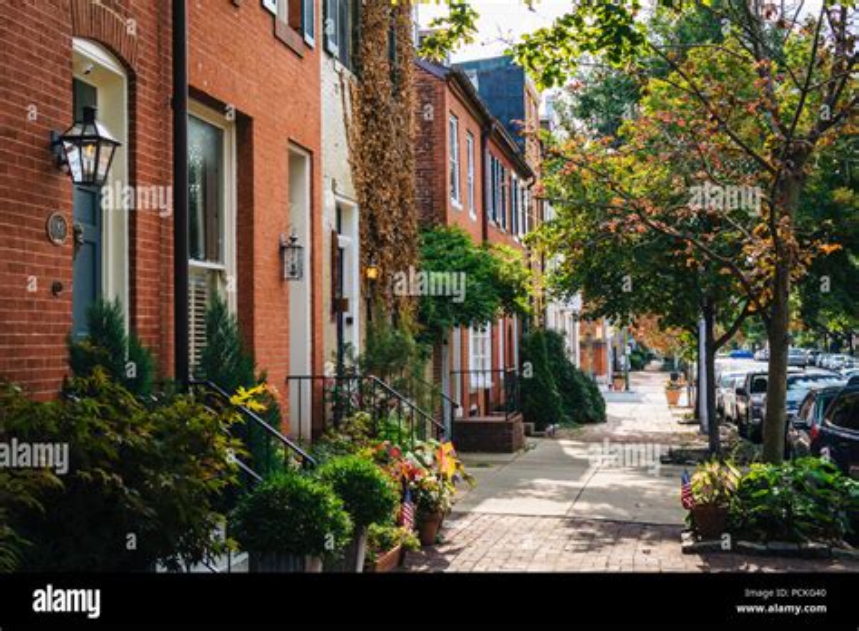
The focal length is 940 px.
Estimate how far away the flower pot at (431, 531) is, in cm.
908.6
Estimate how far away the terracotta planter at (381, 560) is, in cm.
779.7
